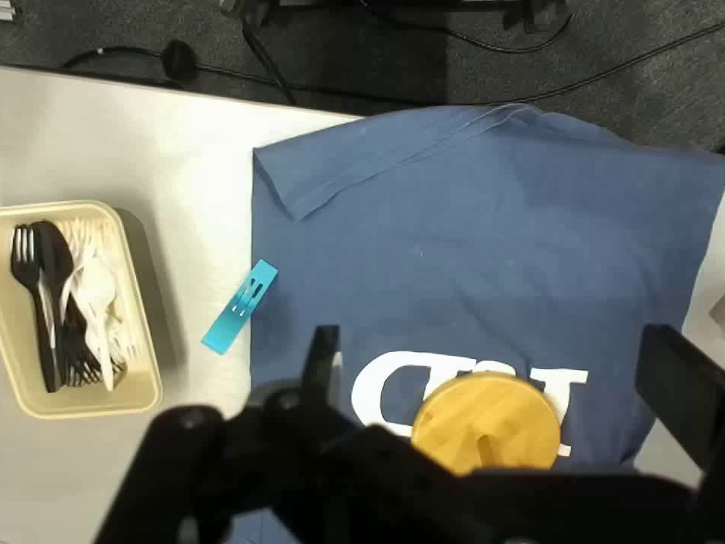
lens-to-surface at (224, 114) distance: 52.7 centimeters
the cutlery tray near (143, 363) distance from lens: 59.9 centimeters
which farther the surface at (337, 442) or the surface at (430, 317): the surface at (430, 317)
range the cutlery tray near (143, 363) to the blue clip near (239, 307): 16.8 centimeters
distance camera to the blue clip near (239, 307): 50.6 centimeters
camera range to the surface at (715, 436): 12.2 centimeters
